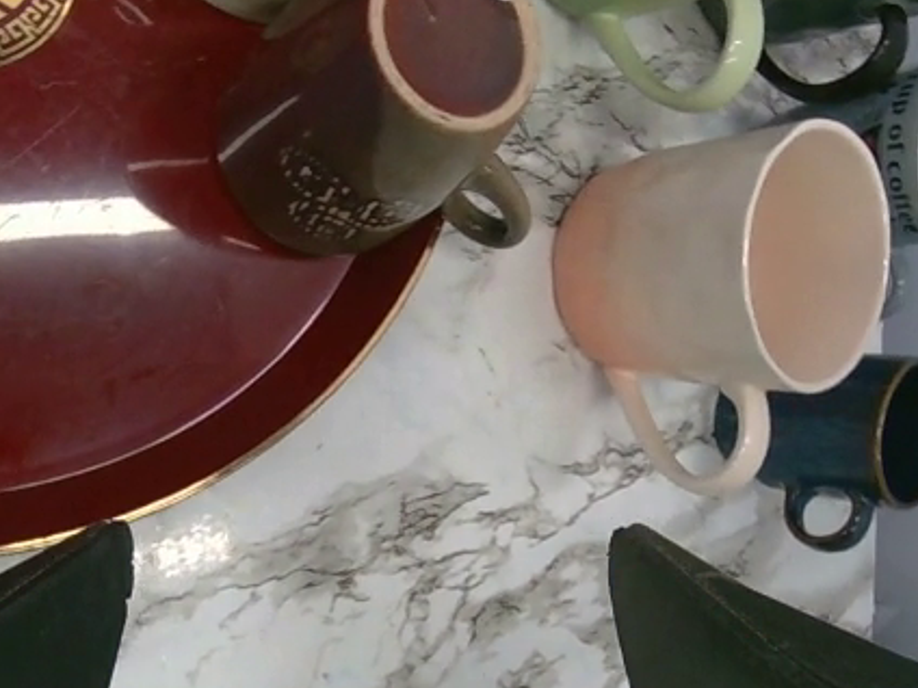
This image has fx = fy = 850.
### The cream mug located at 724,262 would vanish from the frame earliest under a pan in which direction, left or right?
Left.

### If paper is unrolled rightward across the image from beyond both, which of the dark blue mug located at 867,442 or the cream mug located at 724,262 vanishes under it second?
The dark blue mug.

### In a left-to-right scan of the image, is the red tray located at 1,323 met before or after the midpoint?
Before.

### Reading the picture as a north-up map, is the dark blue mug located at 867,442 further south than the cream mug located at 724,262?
Yes.

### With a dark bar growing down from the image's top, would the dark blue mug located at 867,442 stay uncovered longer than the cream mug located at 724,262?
Yes.

